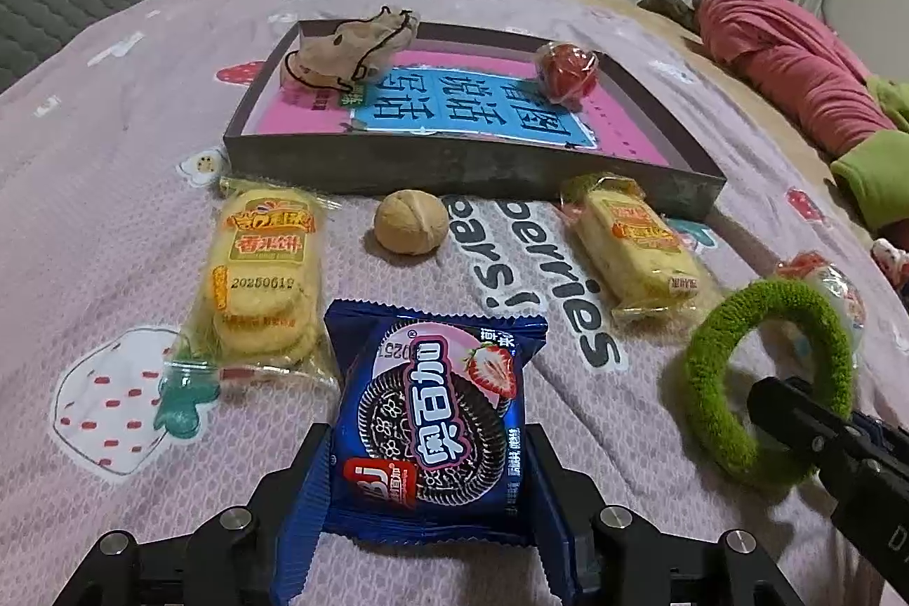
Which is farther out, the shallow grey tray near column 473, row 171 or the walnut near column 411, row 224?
the shallow grey tray
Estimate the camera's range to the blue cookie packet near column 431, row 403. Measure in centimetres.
around 11.4 centimetres
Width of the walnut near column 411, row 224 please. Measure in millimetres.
around 33 millimetres
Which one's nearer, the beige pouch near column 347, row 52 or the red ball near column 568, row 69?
the beige pouch
